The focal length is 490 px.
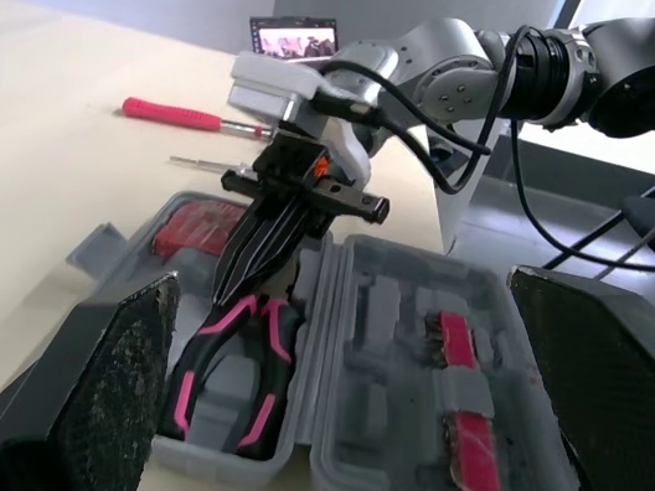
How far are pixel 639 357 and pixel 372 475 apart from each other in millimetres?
157

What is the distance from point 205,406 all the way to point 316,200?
4.67 inches

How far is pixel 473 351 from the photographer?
0.282 meters

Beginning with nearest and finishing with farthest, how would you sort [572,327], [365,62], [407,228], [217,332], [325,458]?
1. [572,327]
2. [325,458]
3. [217,332]
4. [365,62]
5. [407,228]

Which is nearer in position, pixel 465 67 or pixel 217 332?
pixel 217 332

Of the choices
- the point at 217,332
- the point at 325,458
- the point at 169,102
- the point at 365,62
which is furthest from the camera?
the point at 169,102

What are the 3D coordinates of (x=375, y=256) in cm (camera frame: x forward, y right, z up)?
(34.2, 3.3, -0.8)

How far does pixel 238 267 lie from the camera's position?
0.876 ft

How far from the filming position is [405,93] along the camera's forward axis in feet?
1.002

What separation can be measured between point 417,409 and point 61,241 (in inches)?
9.33

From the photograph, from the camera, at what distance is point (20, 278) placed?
27.0 centimetres

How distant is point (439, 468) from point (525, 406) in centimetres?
6.5

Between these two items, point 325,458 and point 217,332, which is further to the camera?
point 217,332

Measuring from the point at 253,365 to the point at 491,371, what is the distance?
132 mm

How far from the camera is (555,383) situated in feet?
0.292

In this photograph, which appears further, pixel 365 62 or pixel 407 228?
pixel 407 228

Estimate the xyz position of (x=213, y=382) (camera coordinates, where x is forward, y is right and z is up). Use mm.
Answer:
(230, -54, -65)

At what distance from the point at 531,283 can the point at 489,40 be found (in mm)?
268

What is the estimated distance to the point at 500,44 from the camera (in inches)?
12.34

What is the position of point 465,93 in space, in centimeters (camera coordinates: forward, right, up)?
(31.4, 8.8, 9.7)

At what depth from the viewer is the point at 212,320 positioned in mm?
252

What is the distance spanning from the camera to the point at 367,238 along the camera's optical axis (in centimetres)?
35.2

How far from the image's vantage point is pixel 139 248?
29.0cm
